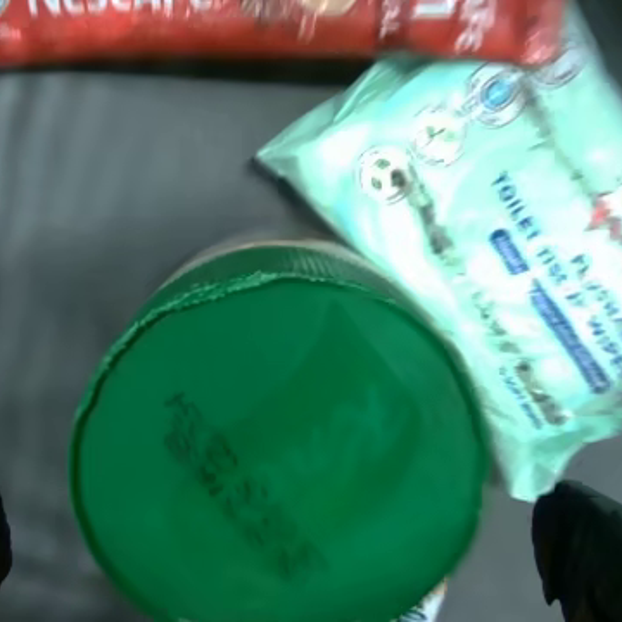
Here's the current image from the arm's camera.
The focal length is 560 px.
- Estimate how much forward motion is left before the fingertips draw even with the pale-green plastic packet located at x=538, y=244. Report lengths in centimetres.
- I'd say 5.8 cm.
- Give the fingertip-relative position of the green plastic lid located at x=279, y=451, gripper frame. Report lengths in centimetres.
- Estimate: 0.1 cm to the right, 1.6 cm up and 0.4 cm back.
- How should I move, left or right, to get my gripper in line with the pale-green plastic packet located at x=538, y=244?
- Looks like right.
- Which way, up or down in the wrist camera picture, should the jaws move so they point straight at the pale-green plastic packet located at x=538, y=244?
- Shift up, then it points at the pale-green plastic packet located at x=538, y=244.
